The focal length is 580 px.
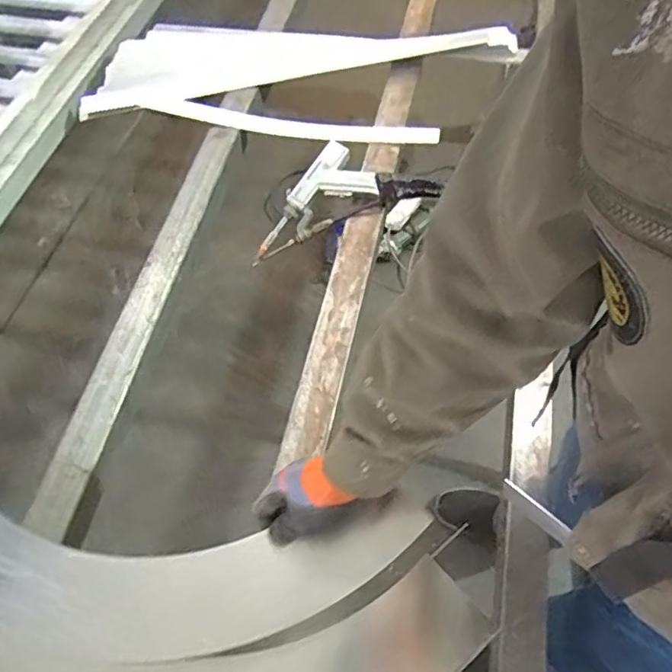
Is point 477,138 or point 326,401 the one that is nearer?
point 477,138

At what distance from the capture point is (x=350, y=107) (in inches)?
52.97

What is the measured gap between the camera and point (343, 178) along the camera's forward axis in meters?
0.983

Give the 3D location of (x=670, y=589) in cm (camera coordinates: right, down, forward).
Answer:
(25.3, 19.1, 44.1)

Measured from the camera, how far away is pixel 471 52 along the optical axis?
47.00 inches

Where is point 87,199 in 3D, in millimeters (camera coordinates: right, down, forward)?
(-806, -443, 1894)

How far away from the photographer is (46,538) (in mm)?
665

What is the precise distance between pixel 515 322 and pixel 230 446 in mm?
1097

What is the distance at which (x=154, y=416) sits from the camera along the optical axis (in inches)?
58.77

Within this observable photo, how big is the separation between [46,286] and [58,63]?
656 mm

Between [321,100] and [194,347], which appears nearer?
[321,100]

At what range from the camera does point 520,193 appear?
352mm

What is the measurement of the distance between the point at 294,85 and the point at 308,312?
618 mm

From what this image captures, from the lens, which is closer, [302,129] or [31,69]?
[302,129]

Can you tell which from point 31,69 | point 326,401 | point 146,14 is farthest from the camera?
point 146,14

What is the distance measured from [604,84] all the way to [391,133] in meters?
0.862

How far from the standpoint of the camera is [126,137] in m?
2.051

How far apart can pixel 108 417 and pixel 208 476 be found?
63.7cm

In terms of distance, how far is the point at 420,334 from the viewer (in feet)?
1.571

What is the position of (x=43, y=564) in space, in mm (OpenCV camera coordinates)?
(-318, 249, 637)

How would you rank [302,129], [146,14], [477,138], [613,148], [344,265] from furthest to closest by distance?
[146,14] → [302,129] → [344,265] → [477,138] → [613,148]

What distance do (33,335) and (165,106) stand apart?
2.667ft

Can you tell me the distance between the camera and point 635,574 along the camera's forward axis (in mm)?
457
